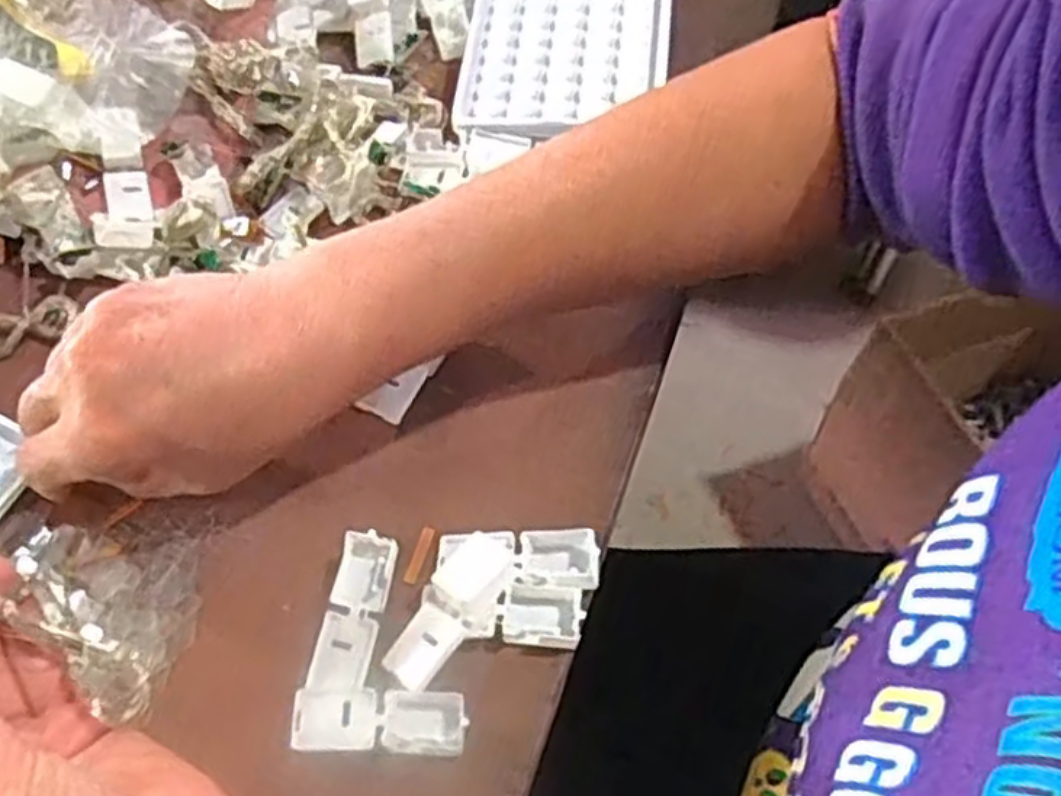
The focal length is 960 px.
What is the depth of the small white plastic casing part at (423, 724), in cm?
31.0
